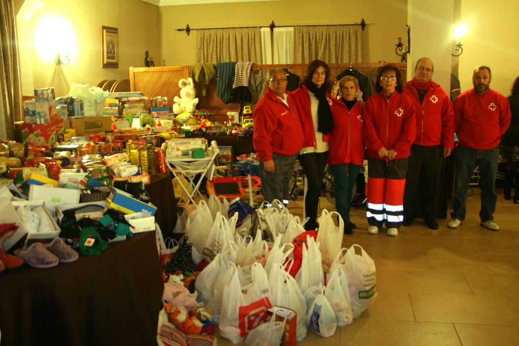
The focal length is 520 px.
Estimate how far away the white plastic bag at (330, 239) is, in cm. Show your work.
Edge pixels: (331, 211), (327, 270)
Actual span ≈ 39.9 cm
Apparent span = √((331 − 327)² + (270 − 211)²) = 59 px
Distance from the camera = focal length × actual span / apparent span = 520 × 39.9 / 59 = 351.7 cm
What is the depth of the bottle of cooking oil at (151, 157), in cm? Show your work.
Edge pixels: (151, 143), (153, 174)
Actual span ≈ 24.6 cm
Apparent span = √((153 − 151)² + (174 − 143)²) = 31 px
Distance from the camera = focal length × actual span / apparent span = 520 × 24.6 / 31 = 412.6 cm
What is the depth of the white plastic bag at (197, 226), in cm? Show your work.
Edge pixels: (206, 204), (191, 244)
Actual span ≈ 31.4 cm
Apparent span = √((206 − 191)² + (244 − 204)²) = 43 px
Distance from the camera = focal length × actual span / apparent span = 520 × 31.4 / 43 = 379.7 cm
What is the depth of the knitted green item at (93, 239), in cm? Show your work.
Edge pixels: (92, 226), (92, 255)
Actual span ≈ 12.6 cm
Apparent span = 255 − 226 = 29 px
Distance from the camera = focal length × actual span / apparent span = 520 × 12.6 / 29 = 225.9 cm
